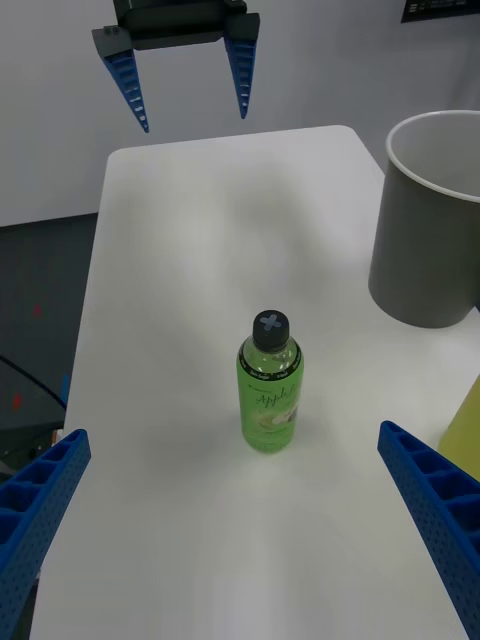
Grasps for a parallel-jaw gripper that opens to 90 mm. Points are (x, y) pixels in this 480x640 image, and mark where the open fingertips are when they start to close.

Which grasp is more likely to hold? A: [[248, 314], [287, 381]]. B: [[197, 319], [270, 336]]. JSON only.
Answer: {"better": "A", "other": "finger_hits_object"}

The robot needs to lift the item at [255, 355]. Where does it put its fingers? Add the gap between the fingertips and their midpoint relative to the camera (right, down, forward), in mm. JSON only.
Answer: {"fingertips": [[233, 334], [309, 355]], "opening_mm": 70, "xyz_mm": [30, 19, 348]}

